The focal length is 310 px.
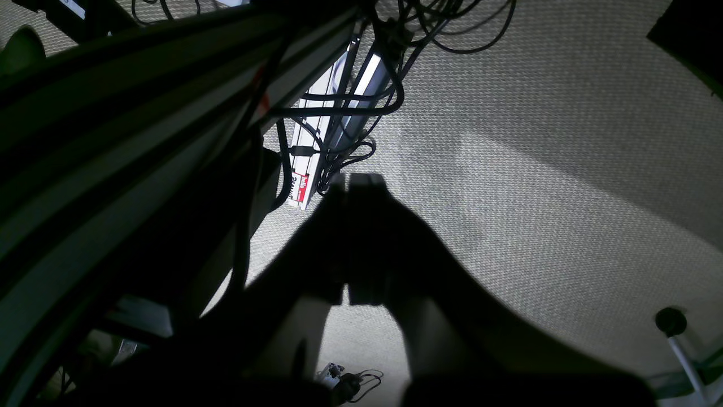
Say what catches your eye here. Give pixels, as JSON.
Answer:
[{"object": "metal frame rail", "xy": [113, 130]}]

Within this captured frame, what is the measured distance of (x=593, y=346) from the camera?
2.883 feet

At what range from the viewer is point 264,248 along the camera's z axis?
82.2 centimetres

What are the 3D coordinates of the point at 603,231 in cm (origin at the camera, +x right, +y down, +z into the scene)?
(52.0, 5.9, 66.3)

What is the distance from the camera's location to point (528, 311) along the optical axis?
841mm

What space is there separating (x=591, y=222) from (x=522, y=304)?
0.972 ft

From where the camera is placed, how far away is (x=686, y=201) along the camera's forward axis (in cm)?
59.3

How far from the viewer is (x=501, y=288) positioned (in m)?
0.808

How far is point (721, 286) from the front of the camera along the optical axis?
0.693 meters

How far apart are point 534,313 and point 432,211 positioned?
442 mm

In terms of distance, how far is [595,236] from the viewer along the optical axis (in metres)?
0.672

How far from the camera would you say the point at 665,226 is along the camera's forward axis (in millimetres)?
631

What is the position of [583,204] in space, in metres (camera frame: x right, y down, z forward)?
(0.455, 0.002, 0.633)

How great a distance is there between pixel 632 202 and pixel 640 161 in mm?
92
